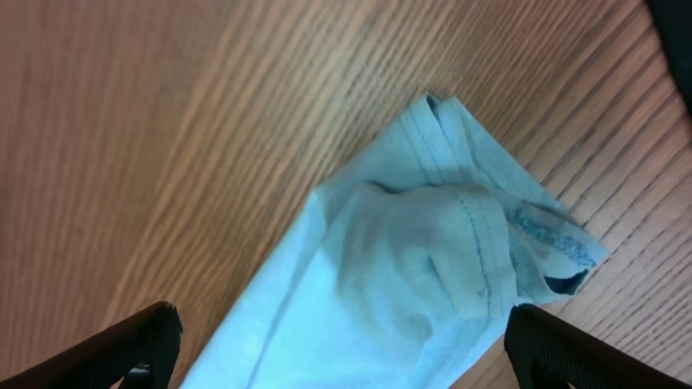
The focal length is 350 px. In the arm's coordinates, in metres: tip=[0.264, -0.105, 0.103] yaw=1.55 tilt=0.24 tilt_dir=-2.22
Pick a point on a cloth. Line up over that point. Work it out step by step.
Cloth: pixel (430, 241)
Where the gripper would land: (374, 223)
Offset right in the picture ~ 0.026 m
Offset up in the picture ~ -0.002 m
Picture right, in the arm's axes = (cos(yaw), sin(yaw)) = (cos(1.55), sin(1.55)) = (0.021, 1.000)
Picture up, in the arm's axes = (-sin(yaw), cos(yaw)) = (-1.000, 0.021)
Move = offset right * picture right + offset up * picture up = 0.026 * (0.021, 1.000) + (-0.002) * (-1.000, 0.021) = (0.003, 0.026) m
New position = tip + move = (0.264, -0.105) + (0.003, 0.026) = (0.267, -0.079) m
Length of the move = sqrt(0.003**2 + 0.026**2) = 0.026 m
Already lined up (within 0.02 m)? 0.026 >= 0.02, so no
